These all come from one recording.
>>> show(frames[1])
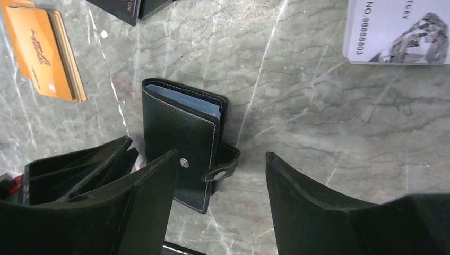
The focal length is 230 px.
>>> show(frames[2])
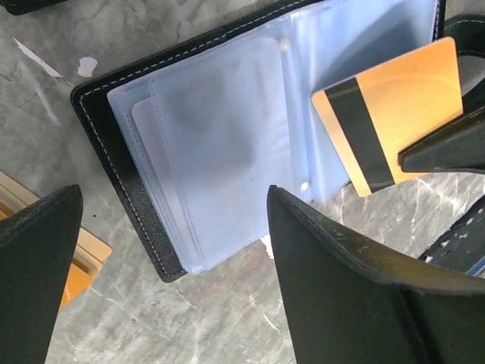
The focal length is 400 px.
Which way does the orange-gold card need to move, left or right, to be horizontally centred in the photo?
Left

